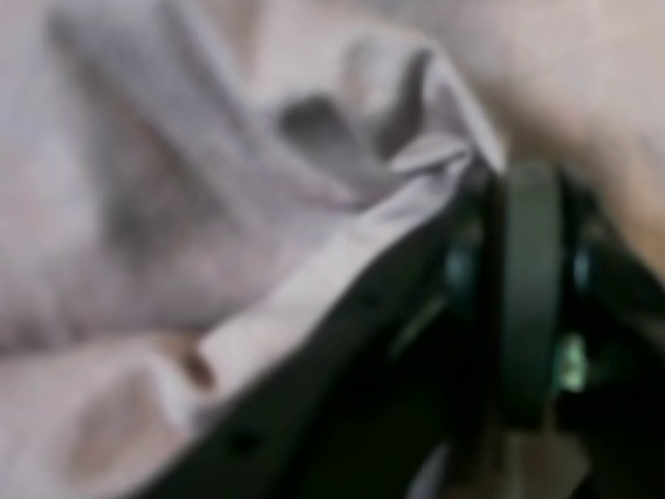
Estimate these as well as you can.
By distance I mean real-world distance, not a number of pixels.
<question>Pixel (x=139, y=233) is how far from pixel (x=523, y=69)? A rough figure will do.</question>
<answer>That's roughly 104 mm.</answer>
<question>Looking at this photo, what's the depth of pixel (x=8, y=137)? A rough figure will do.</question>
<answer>I'd estimate 157 mm.</answer>
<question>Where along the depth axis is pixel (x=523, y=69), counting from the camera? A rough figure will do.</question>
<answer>169 mm.</answer>
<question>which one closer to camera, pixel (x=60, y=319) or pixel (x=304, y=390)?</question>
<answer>Pixel (x=304, y=390) is closer to the camera.</answer>
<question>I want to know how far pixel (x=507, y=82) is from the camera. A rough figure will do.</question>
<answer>169 mm.</answer>
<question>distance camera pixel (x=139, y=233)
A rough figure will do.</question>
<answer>149 mm or so.</answer>
